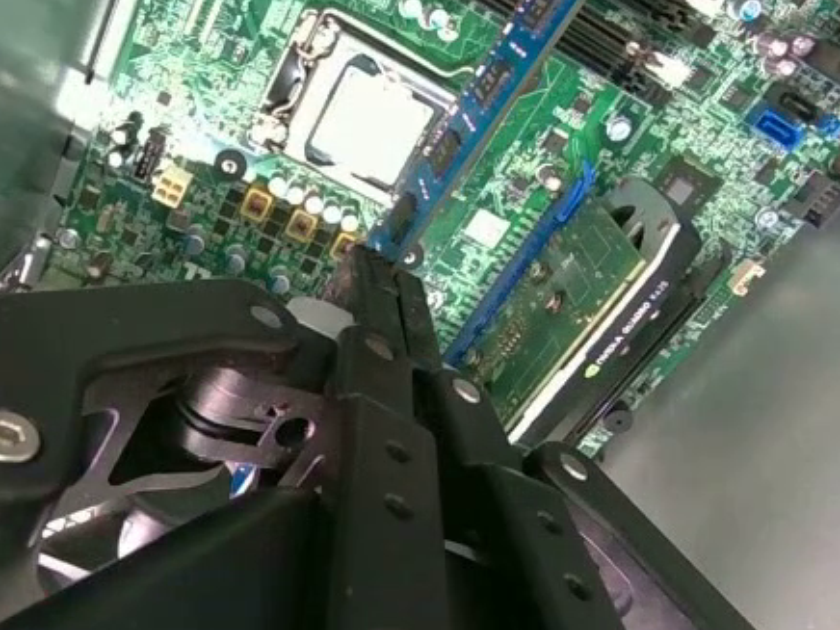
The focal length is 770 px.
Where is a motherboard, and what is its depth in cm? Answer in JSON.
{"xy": [688, 124], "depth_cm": 26.1}
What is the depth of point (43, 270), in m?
0.305
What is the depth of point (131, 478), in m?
0.108
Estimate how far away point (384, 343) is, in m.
0.131
